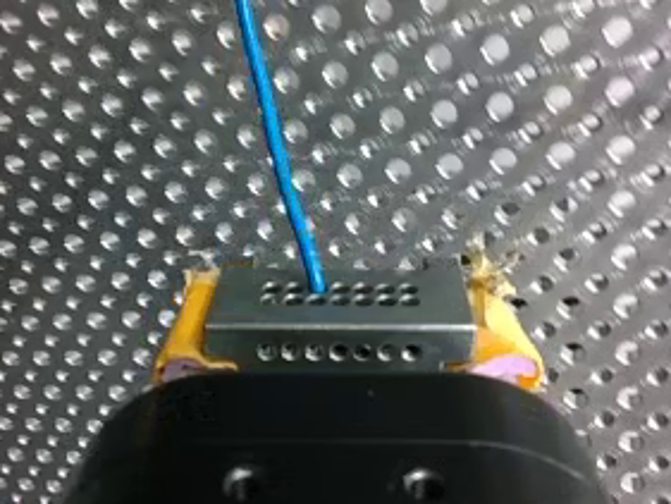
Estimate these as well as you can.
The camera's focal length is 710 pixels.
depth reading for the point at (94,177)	0.32 m
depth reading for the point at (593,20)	0.24 m
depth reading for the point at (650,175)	0.25 m
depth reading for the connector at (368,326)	0.11 m
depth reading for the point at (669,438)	0.28 m
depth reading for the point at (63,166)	0.32 m
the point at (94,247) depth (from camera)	0.33 m
